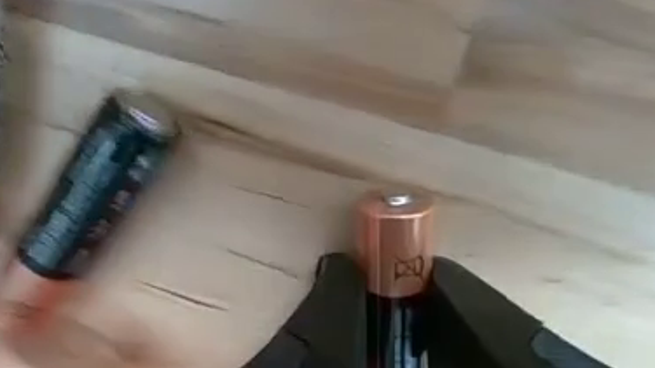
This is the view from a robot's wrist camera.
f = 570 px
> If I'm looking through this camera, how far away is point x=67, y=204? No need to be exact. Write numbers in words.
nine centimetres
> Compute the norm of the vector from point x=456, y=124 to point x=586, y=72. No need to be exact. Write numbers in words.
two centimetres
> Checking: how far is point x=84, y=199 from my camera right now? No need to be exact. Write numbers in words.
nine centimetres
